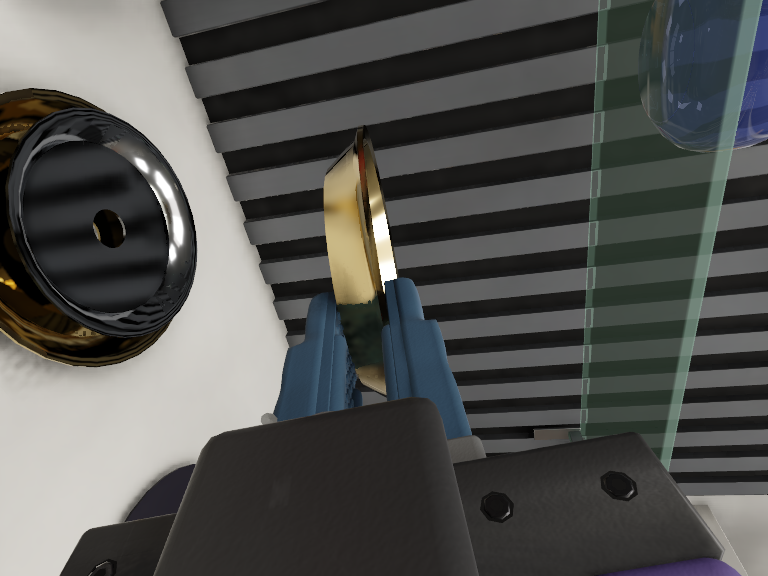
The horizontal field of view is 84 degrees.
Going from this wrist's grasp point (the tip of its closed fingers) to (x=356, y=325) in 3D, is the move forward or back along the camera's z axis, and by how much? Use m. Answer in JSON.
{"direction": "back", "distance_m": 0.020}

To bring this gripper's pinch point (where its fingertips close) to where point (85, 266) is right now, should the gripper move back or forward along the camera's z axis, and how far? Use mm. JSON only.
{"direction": "forward", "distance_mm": 148}

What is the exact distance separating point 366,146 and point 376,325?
0.089 m

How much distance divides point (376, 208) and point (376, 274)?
10.6cm

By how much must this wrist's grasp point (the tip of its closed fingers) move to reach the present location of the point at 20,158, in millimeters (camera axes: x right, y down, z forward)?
(-210, -88, 96)

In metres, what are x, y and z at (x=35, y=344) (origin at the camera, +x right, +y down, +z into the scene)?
(-0.216, 0.035, 0.266)

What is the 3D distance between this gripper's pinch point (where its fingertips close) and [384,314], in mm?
32

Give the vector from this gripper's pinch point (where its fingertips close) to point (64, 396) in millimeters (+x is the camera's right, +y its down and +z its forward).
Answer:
(-217, 65, 140)

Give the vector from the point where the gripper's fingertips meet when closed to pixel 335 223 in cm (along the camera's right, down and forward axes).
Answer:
(-1.0, -3.2, -1.9)

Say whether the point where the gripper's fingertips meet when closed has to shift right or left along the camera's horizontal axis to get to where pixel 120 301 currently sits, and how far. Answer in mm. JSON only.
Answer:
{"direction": "left", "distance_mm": 199}

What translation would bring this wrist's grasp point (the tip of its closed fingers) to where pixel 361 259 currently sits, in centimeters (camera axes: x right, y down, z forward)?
(-0.1, -1.9, -2.7)

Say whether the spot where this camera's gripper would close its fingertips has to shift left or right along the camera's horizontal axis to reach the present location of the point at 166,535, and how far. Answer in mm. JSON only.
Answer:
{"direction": "left", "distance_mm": 29}

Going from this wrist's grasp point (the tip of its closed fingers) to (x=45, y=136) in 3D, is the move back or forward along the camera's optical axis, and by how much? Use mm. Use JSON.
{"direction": "forward", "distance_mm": 117}

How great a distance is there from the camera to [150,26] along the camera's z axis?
42.8cm

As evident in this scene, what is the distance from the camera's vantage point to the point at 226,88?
481 mm

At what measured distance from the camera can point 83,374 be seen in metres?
0.314

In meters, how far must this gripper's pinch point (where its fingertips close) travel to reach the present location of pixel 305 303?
0.473

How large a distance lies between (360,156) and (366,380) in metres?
0.078

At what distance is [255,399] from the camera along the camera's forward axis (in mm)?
549

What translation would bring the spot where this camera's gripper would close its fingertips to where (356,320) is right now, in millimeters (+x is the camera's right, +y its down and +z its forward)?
(-3, 0, -21)
